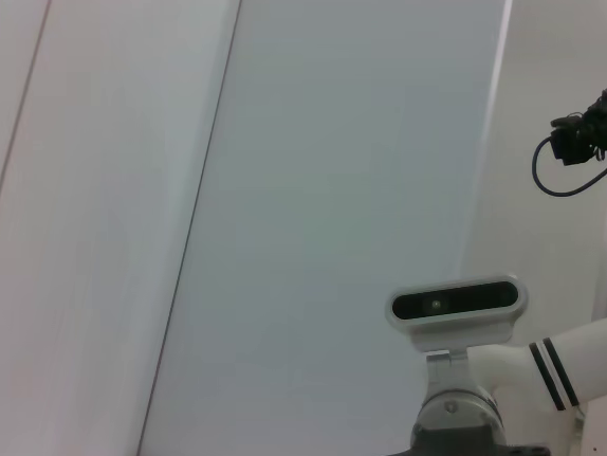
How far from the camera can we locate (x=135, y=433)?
83.6 centimetres

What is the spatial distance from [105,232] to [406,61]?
448 millimetres

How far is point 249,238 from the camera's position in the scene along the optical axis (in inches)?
34.12

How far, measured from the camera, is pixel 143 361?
824mm

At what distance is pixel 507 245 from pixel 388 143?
921 mm

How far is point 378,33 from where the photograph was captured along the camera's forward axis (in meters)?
0.88

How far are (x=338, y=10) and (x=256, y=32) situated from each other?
122mm

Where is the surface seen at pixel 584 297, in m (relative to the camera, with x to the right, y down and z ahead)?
(0.682, 0.170, 1.588)

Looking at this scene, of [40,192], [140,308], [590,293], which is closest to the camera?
[40,192]

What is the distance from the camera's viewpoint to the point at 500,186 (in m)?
1.70

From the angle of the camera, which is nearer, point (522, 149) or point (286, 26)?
point (286, 26)

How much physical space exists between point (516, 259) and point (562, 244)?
0.11 metres

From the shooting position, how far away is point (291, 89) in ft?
2.94

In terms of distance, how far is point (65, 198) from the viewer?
2.086 ft

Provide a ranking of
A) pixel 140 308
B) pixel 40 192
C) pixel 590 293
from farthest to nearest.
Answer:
pixel 590 293 → pixel 140 308 → pixel 40 192

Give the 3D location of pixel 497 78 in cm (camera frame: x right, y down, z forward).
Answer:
(25.1, -19.3, 84.2)

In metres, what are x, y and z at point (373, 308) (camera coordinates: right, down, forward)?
(0.088, 0.101, 0.808)

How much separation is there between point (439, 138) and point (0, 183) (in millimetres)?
520

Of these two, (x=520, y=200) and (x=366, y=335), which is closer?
(x=366, y=335)

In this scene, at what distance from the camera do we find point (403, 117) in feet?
2.78

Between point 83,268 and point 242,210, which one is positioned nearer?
point 83,268

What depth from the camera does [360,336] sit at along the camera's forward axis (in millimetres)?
806

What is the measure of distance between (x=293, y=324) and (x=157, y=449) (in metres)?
0.24
